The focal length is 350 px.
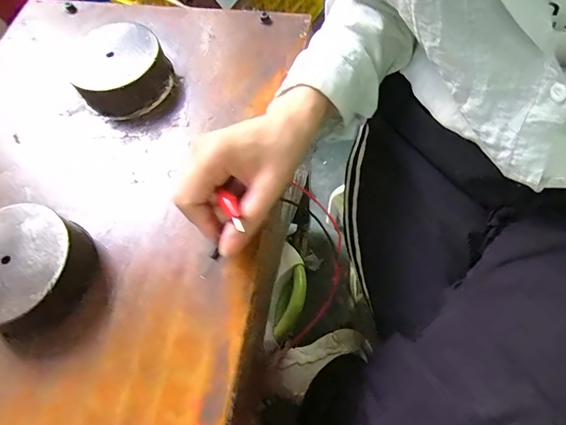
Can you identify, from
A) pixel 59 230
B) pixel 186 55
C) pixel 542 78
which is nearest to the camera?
pixel 542 78

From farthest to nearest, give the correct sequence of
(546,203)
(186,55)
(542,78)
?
(186,55) → (546,203) → (542,78)

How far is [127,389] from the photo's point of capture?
249 millimetres

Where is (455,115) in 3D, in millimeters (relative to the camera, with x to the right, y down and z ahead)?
(163, -91, 332)

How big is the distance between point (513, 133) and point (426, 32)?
10.3 cm

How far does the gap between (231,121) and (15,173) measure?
0.210m

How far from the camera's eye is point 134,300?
0.276 m

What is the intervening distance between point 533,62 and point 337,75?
0.136 metres

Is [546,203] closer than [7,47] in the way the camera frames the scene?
Yes

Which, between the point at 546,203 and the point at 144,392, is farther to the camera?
the point at 546,203

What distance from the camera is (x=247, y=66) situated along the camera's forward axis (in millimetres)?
375

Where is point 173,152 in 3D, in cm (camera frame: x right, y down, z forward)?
(-10.2, -5.6, 32.9)

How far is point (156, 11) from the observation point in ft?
1.358

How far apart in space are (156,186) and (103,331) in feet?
0.422

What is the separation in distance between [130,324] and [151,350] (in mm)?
26

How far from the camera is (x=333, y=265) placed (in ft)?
3.045

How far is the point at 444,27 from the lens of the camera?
24.5cm

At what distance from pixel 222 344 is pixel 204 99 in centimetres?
23.0

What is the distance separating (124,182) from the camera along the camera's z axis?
0.321 metres

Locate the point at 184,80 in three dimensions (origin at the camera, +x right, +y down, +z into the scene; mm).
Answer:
(-102, -136, 363)

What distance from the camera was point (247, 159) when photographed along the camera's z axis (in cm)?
24.7

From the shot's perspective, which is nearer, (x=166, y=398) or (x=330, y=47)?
(x=166, y=398)

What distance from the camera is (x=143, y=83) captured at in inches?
13.15
